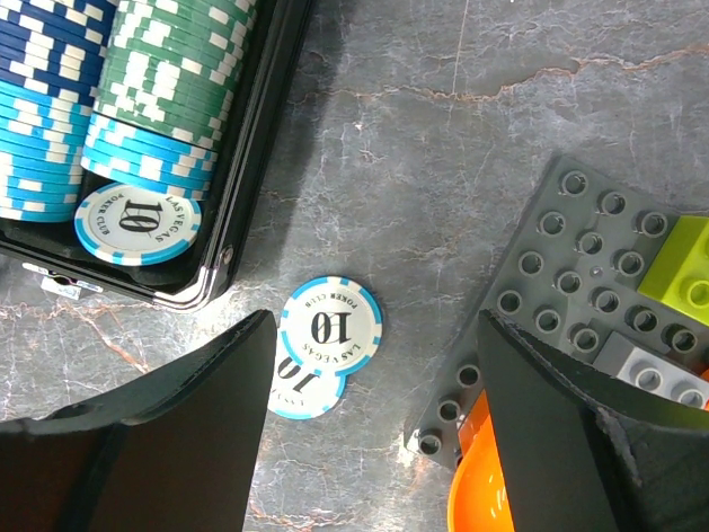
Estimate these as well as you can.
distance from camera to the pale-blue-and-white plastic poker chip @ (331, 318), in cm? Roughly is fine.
19 centimeters
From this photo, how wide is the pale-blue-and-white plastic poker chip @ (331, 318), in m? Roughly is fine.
0.04 meters
